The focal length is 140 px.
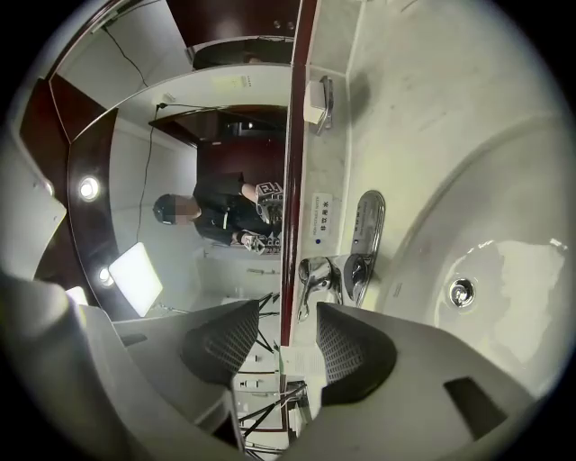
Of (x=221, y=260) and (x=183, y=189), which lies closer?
(x=183, y=189)

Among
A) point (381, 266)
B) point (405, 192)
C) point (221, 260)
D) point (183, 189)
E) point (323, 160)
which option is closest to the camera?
point (405, 192)

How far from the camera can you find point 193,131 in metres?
1.081

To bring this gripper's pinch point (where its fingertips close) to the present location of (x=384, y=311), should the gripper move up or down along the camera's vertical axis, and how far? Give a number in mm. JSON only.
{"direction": "down", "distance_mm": 62}

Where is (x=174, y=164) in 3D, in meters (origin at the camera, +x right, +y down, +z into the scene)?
(-1.341, -0.805, 1.183)

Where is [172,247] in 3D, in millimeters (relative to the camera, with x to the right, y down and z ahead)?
(-1429, 163, 1340)

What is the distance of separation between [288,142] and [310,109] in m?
0.079

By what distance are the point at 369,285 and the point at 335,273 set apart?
7.3 cm

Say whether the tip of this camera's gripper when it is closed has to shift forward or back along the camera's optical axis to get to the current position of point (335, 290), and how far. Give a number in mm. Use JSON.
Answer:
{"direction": "forward", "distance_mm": 70}

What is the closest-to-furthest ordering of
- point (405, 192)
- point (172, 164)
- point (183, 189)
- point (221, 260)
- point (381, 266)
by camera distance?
point (405, 192)
point (381, 266)
point (172, 164)
point (183, 189)
point (221, 260)

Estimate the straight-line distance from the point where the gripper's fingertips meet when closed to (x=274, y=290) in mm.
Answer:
1953

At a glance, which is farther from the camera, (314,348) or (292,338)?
(292,338)

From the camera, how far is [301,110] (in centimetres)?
22.0

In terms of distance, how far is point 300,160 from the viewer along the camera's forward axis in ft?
0.822

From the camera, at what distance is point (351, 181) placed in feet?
0.843

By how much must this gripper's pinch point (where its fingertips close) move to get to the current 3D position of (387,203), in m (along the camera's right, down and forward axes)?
(0.147, -0.096, 0.062)

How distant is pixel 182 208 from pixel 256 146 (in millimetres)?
1080

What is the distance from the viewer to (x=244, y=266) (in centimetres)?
179.5

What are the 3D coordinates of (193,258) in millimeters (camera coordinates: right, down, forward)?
(-1407, 365, 1708)

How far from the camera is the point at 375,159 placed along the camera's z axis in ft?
0.597

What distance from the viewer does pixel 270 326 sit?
54.50 inches

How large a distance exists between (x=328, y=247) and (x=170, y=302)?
6.525 feet

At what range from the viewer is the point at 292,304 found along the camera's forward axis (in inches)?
13.30

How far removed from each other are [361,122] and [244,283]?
6.634 feet

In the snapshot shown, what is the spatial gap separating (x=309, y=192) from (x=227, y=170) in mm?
1451

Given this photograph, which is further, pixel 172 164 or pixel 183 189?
pixel 183 189

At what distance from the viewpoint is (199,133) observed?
1.186 meters
